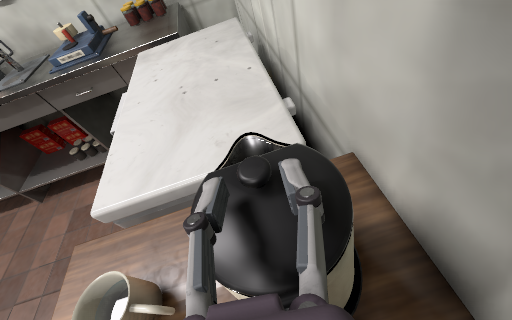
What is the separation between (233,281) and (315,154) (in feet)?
0.344

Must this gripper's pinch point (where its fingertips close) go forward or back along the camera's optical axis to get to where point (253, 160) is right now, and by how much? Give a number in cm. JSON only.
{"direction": "forward", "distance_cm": 2.0}

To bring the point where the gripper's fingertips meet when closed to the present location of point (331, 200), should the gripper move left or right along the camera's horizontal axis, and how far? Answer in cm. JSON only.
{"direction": "right", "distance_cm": 5.1}

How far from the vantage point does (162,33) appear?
3.743 ft

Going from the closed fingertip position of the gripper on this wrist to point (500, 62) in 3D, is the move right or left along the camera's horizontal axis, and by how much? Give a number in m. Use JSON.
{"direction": "right", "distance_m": 0.164}

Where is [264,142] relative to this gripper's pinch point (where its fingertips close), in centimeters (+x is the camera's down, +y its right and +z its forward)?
(-3.6, 1.0, 7.6)

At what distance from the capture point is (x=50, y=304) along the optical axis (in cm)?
127.5

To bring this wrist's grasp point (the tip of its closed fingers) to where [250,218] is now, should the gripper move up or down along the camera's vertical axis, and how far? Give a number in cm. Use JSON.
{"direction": "down", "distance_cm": 2.0}

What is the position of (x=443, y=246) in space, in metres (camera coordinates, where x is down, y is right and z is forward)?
(0.104, 0.225, 0.256)

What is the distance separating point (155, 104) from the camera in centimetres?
70.8

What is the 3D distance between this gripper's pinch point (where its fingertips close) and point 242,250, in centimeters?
3.8

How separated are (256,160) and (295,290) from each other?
3.16 inches

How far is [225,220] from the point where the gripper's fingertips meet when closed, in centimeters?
3.5

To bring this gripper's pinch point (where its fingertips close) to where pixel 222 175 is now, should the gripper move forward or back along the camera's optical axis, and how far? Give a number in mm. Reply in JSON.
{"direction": "forward", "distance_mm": 45}

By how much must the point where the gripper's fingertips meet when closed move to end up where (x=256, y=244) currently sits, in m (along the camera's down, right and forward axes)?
(0.033, 0.002, 0.004)

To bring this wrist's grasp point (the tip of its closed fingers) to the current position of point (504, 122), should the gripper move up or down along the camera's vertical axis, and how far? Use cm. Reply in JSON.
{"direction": "up", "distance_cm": 4.6}

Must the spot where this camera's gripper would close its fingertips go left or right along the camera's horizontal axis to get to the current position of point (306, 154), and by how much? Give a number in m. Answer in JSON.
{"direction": "right", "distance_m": 0.041}

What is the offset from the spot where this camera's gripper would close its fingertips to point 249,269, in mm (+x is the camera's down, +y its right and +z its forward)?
(46, -2, -2)

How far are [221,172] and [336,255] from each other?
0.337 feet

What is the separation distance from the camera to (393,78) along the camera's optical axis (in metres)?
0.244
